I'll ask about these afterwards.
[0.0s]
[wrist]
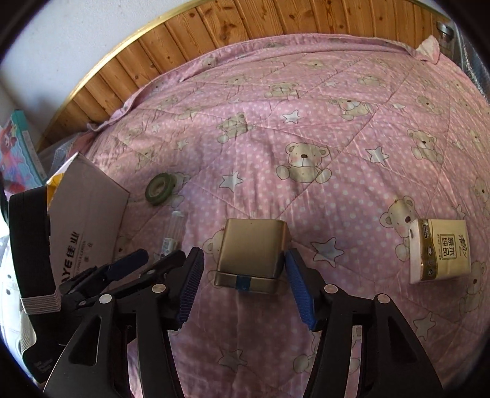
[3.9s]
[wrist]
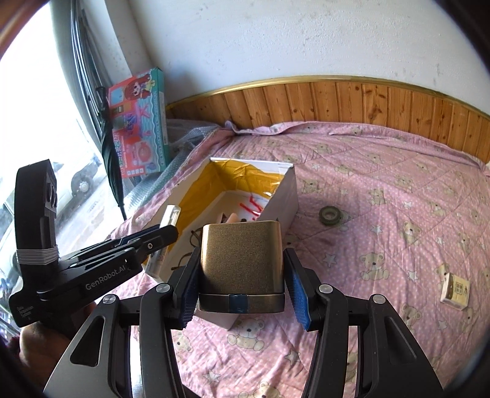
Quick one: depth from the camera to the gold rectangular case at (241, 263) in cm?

9.8 centimetres.

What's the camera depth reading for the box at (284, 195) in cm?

33.2 centimetres.

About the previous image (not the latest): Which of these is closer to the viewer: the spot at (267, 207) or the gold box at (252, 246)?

The gold box at (252, 246).

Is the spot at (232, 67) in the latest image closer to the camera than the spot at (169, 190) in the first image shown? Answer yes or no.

No.

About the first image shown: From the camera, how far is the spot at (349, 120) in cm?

20.3 centimetres.

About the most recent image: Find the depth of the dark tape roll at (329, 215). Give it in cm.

37.4 centimetres.

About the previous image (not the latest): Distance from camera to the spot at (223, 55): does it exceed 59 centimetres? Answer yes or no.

No.

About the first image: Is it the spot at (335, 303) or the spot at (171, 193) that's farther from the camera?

The spot at (171, 193).

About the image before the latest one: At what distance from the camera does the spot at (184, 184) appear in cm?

24.0 centimetres.

